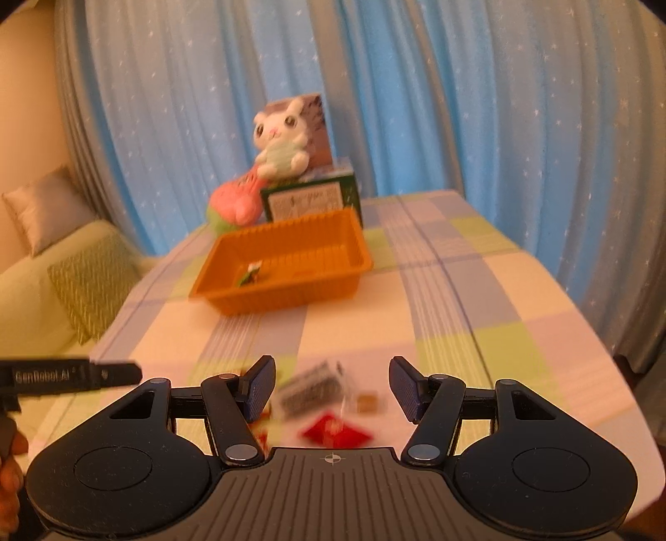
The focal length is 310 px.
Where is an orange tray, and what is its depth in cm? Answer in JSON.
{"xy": [315, 258], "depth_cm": 57.8}
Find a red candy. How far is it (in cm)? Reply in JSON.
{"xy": [329, 430], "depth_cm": 25.1}
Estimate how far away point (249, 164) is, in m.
1.003
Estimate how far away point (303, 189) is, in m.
0.618
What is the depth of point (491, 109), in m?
0.699
